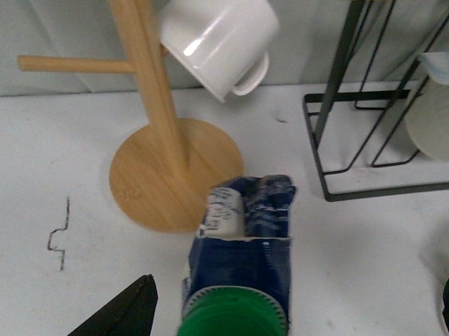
Which of the wooden mug tree seen at (168, 164) or the small white cup seen at (221, 36) survives longer if the picture is cropped downward from its top?
the wooden mug tree
If the photo is cropped starting at the lower edge, would the wooden mug tree seen at (168, 164) be removed before the small white cup seen at (221, 36)?
yes
If the gripper's lateral error is its position minus the wooden mug tree seen at (168, 164)'s, with rightward positive in the camera view, is that error positive or negative?
positive
